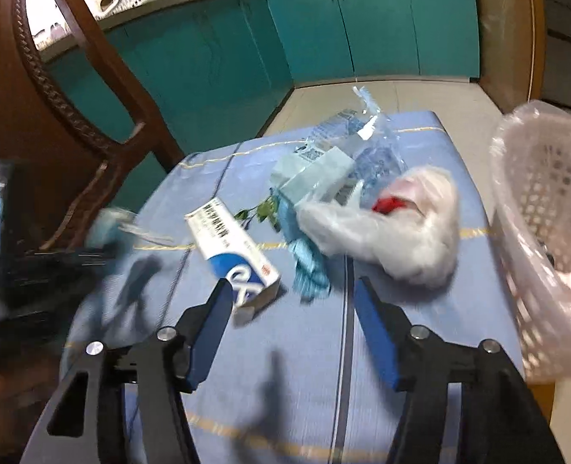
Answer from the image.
Q: From this vantage point, how far off is pixel (x=249, y=218)? Tell me briefly.
A: Estimated at 10.4 inches.
Q: Say the depth of pixel (x=413, y=290). Answer in a sentence.
A: The depth is 6.3 inches.
Q: Guess how far pixel (x=333, y=295) is from the lens. Tell me briefly.
A: Maybe 7.2 inches.
Q: What's the z-distance of pixel (x=448, y=241) from the camera? Tell me briefly.
A: Somewhere near 5.2 inches.
